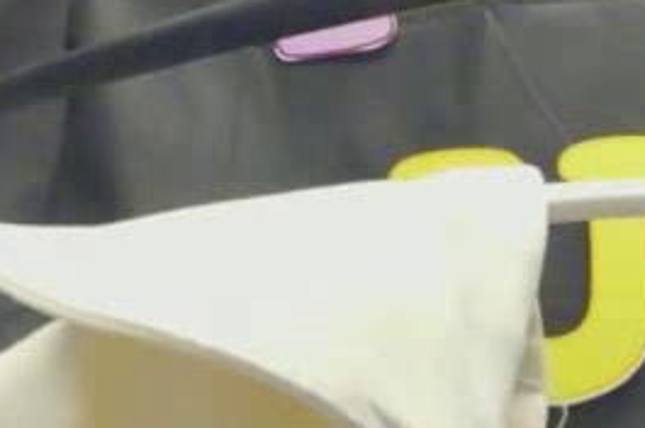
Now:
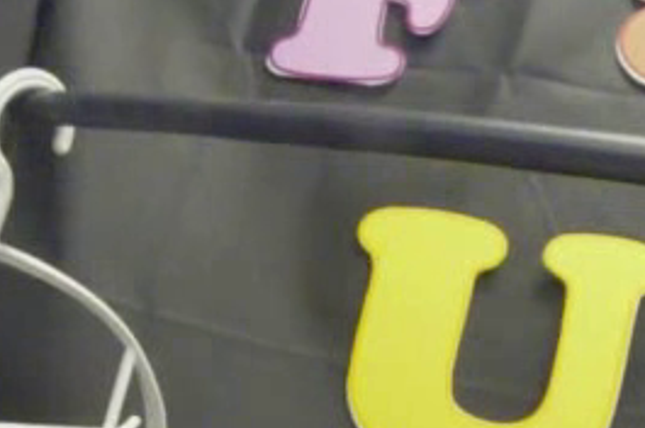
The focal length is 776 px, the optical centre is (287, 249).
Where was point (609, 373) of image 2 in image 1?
out of view
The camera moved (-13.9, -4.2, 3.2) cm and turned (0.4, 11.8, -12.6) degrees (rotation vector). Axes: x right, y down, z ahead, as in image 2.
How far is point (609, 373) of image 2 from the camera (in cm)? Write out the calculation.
In image 1: out of view, so can't triangulate
Estimated depth ≈ 76.5 cm
